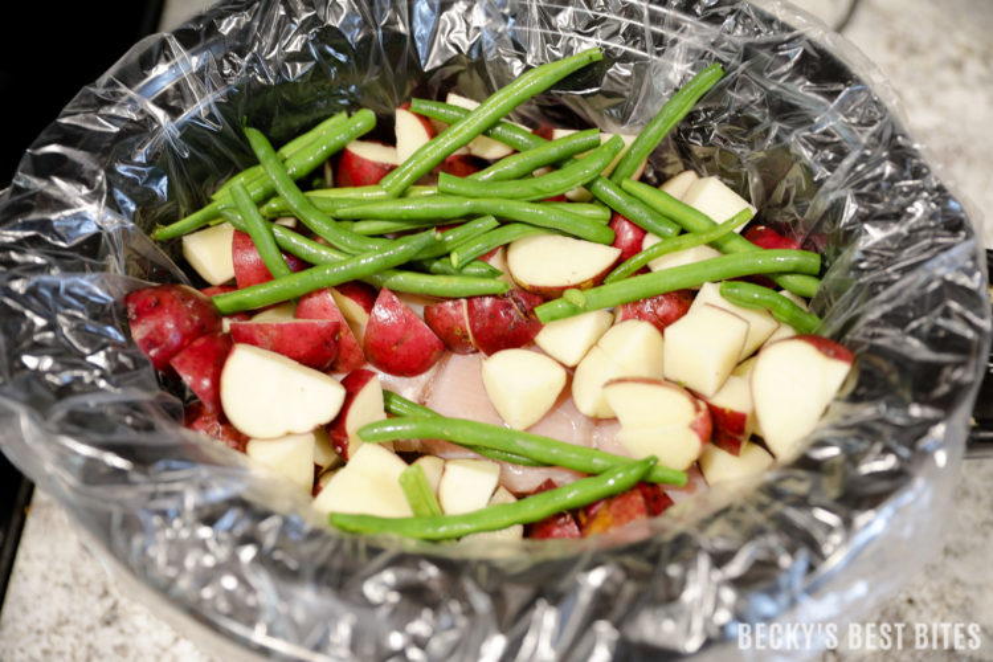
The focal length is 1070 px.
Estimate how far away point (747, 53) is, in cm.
41.1
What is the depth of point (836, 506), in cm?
30.7
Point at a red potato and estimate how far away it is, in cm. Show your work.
Pixel: (796, 387)
Edge pixels: (765, 444), (822, 338)
Size in the image = sqrt((822 - 765)^2 + (444 - 338)^2) = 120 px
True size ≈ 3.9 cm
Distance = focal length * true size / size in the image = 1070 * 3.9 / 120 = 34.8 cm
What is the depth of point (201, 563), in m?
0.302
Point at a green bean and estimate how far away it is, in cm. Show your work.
Pixel: (507, 442)
Edge pixels: (362, 426), (685, 474)
Size in the image = sqrt((685 - 362)^2 + (474 - 426)^2) = 327 px
True size ≈ 11.3 cm
Distance = focal length * true size / size in the image = 1070 * 11.3 / 327 = 37.0 cm
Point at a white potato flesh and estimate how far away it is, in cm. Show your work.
Pixel: (276, 393)
Edge pixels: (221, 380), (340, 408)
Size in the image = sqrt((340 - 221)^2 + (408 - 380)^2) = 122 px
True size ≈ 4.2 cm
Distance = focal length * true size / size in the image = 1070 * 4.2 / 122 = 36.8 cm
